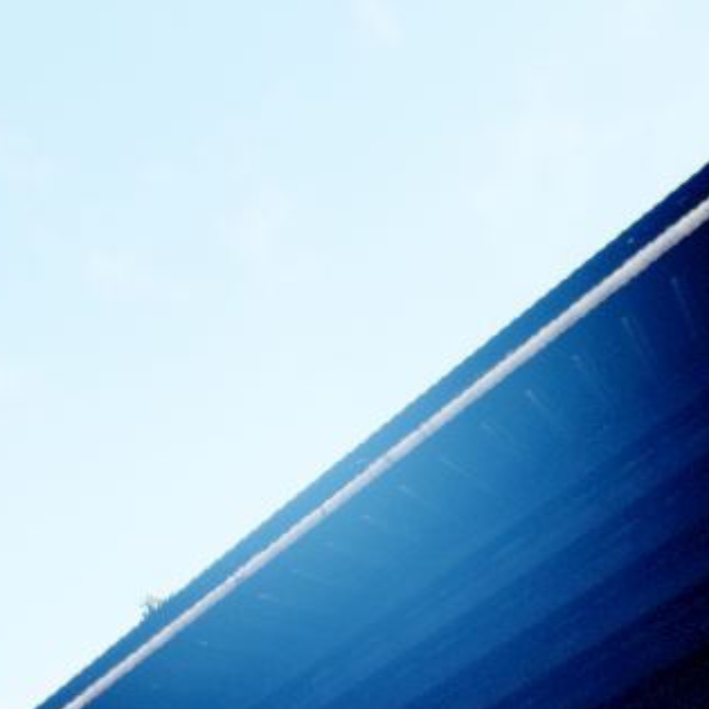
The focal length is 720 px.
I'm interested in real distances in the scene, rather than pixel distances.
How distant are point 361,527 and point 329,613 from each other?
928mm

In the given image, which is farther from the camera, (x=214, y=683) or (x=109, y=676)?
(x=214, y=683)

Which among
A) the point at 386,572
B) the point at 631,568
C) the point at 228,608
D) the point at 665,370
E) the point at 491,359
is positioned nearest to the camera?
the point at 491,359

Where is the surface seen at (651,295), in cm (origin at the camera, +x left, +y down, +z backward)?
(-123, -21, -331)

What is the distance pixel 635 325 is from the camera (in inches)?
135

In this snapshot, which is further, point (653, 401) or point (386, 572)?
point (386, 572)

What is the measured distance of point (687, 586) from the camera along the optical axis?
11.3 ft

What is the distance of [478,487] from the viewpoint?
3890mm

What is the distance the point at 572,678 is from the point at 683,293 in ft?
6.13

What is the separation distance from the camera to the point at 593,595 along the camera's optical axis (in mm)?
3633

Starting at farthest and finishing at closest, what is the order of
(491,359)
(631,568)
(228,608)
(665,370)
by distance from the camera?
(665,370) → (631,568) → (228,608) → (491,359)

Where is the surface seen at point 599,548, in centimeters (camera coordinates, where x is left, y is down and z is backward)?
(-122, 101, -372)

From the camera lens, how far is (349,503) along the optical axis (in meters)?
3.15

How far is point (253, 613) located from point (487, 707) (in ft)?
4.34

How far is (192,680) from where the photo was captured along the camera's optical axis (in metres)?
4.08

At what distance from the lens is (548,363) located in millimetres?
3063

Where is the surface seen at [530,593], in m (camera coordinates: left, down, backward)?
(-0.91, 1.28, -3.78)

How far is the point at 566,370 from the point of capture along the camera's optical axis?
344 cm

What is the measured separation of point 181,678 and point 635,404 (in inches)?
117

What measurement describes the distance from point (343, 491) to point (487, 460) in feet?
2.99

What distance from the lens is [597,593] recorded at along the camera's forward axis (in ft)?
11.9

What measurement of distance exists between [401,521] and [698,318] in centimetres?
168
